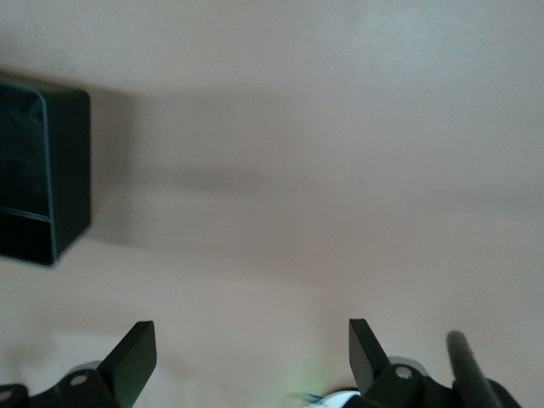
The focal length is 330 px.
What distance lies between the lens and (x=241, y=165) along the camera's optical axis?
0.48m

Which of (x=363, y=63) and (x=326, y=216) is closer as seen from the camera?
(x=363, y=63)

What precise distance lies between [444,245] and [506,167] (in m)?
0.14

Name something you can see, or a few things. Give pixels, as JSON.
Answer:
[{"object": "box", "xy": [43, 187]}]

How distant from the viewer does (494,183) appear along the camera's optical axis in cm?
46.2

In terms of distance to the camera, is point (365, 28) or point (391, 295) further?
point (391, 295)

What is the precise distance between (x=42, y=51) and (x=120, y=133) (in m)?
0.14

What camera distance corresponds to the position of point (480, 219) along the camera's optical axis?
0.48 m

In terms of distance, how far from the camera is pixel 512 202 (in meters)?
0.47

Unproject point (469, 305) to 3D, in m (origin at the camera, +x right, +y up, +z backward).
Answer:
(0.327, -0.168, -0.546)

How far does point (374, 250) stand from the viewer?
1.705 feet

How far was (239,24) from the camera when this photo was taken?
16.15 inches

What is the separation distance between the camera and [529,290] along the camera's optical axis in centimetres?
52.5

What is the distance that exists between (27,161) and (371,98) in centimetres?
51.6

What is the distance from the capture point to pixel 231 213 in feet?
1.69

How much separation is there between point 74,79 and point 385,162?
45.0 cm

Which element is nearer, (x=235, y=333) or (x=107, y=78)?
(x=107, y=78)

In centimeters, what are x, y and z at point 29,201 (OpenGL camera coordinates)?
(-39.6, 0.7, -52.7)
